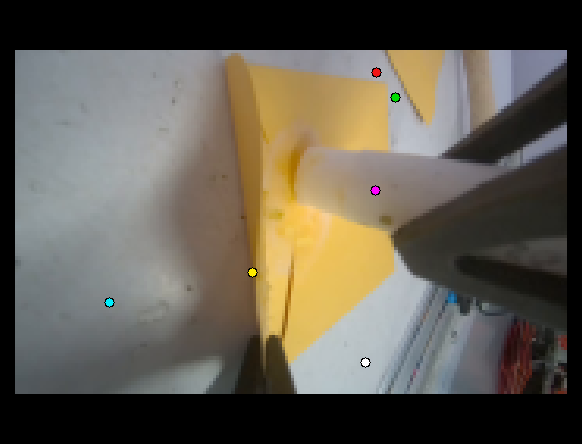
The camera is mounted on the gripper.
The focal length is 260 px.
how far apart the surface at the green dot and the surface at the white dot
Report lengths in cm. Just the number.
15.2
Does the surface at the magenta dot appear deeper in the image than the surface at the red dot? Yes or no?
No.
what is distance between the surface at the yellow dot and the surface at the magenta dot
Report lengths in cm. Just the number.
5.0
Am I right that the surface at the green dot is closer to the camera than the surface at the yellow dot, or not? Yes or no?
No.
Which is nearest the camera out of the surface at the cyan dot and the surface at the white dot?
surface at the cyan dot
